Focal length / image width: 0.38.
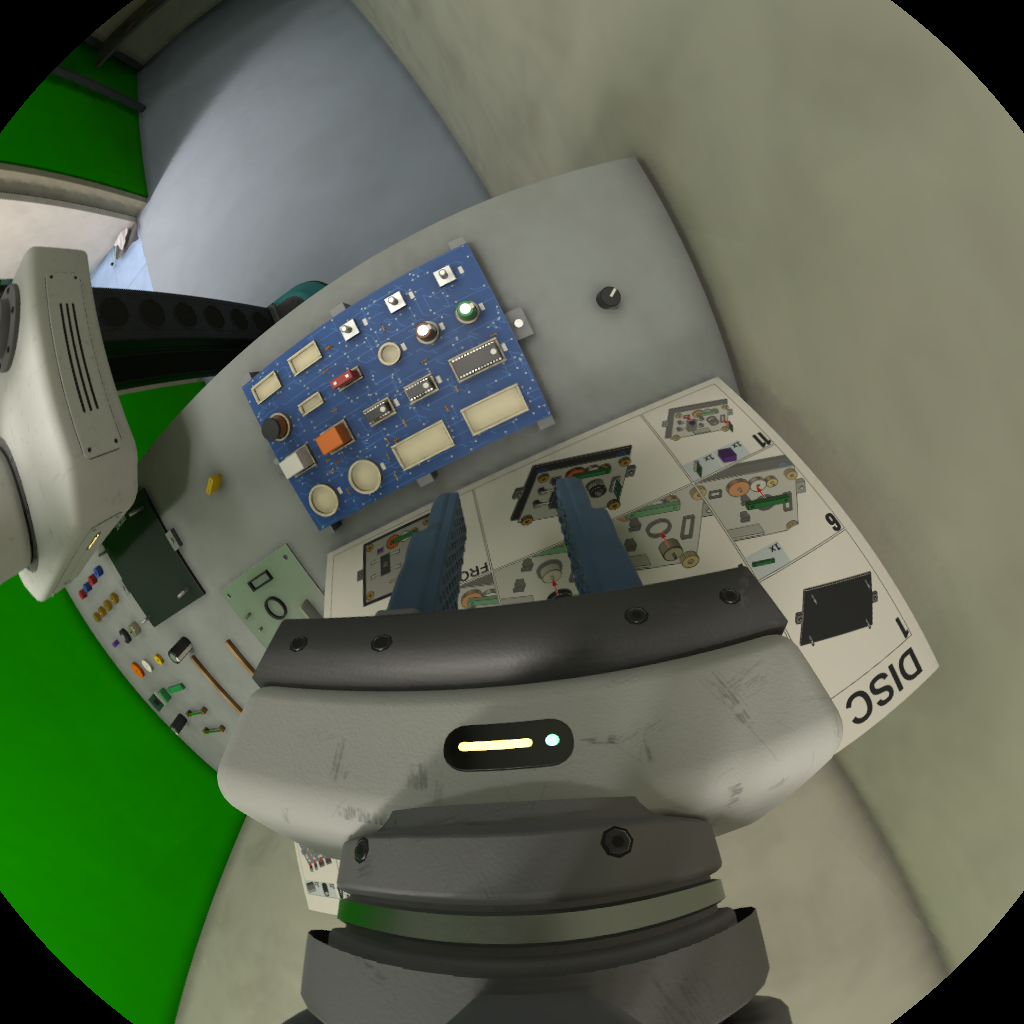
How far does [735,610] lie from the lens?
6.5 centimetres

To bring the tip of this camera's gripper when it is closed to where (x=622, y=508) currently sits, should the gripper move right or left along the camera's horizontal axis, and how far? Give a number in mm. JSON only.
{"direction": "right", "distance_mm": 80}

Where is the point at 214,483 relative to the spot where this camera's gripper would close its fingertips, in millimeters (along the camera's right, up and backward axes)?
(-317, 28, -160)

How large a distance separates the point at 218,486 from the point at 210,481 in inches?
0.70

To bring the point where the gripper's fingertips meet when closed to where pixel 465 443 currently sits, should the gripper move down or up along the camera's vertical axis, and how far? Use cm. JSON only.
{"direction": "up", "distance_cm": 5.3}

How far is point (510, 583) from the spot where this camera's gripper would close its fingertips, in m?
0.117

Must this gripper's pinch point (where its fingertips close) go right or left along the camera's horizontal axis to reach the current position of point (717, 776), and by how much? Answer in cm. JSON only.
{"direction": "right", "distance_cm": 2.9}

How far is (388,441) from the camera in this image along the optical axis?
306 millimetres

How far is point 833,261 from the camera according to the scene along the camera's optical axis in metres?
0.132

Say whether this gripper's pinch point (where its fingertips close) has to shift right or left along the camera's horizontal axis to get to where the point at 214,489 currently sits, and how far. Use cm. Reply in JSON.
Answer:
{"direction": "left", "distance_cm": 32.2}

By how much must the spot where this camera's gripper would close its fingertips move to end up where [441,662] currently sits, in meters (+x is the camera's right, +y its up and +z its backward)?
(-0.012, -0.030, 0.098)

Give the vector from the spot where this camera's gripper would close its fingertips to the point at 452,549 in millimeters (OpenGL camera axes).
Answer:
(-20, -16, 33)

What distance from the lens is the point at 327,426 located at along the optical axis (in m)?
0.301

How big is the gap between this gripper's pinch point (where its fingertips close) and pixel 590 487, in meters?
0.141

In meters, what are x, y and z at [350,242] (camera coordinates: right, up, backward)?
(-0.511, 0.853, -0.932)

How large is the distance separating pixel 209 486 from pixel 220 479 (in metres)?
0.016

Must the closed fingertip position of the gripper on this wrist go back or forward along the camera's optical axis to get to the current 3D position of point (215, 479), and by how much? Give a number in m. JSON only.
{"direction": "forward", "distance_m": 0.159}

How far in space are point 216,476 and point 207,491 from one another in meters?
0.019

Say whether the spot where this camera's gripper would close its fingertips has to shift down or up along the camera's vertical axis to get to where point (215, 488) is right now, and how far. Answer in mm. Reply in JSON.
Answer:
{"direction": "up", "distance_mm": 23}

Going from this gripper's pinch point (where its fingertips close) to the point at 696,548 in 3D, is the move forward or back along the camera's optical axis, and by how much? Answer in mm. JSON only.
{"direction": "forward", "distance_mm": 66}
